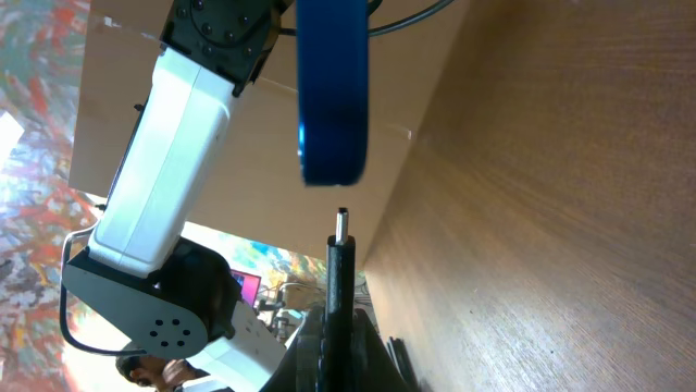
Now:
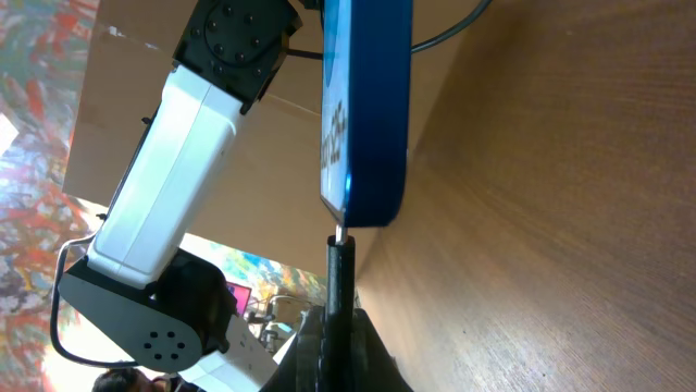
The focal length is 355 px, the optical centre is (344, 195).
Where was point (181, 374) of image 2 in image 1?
[188, 360]
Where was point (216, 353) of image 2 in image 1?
[222, 339]
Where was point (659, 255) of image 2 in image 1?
[670, 226]
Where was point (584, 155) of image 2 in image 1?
[591, 127]
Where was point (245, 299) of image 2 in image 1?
[255, 288]
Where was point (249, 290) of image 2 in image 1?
[259, 278]
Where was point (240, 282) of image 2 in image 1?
[250, 271]
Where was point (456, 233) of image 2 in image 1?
[461, 213]
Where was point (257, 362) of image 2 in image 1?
[264, 346]
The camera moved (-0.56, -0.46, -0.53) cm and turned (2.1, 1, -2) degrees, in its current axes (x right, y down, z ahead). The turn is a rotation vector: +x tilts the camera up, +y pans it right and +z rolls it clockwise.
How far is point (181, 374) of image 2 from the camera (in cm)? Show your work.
Same point in image 1: (188, 360)
Lens distortion: small
Without the rotation = (188, 360) rotated by (-2.1, -1, 2) degrees = (172, 372)
Parallax in x = 172 - 181 = -9 px, too small to triangulate
Depth ≈ 32.4 cm
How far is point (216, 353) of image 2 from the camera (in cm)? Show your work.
Same point in image 1: (222, 339)
Lens distortion: small
Without the rotation = (222, 339) rotated by (-2.1, -1, 2) degrees = (208, 351)
Parallax in x = 208 - 216 = -8 px, too small to triangulate
Depth ≈ 32.8 cm
